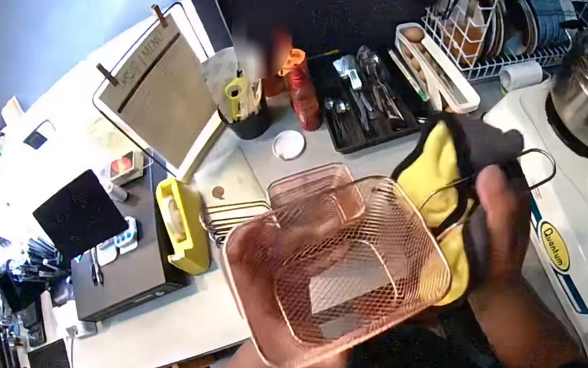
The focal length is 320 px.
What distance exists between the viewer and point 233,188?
0.740 meters

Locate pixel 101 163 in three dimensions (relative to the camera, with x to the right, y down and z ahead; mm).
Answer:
(-502, -67, 719)

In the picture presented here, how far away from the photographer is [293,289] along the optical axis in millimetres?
261

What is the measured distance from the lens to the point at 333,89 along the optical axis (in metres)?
0.782

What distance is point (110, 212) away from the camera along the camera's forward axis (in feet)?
1.905

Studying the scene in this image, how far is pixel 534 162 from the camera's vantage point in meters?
0.540

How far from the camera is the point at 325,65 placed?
814 mm

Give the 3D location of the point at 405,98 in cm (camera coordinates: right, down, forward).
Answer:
(26.4, -21.7, 74.0)

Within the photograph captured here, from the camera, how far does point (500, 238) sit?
0.177 metres

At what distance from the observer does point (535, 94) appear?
1.864ft

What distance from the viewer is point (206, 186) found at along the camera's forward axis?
76.4cm
